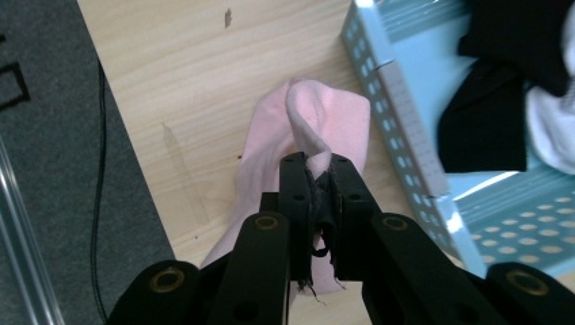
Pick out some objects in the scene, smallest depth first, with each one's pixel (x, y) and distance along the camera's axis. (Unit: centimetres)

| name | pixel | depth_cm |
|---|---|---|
| black sock | [522, 34] | 22.1 |
| white sock | [551, 119] | 23.5 |
| black sock | [482, 129] | 23.5 |
| blue plastic basket | [404, 57] | 24.5 |

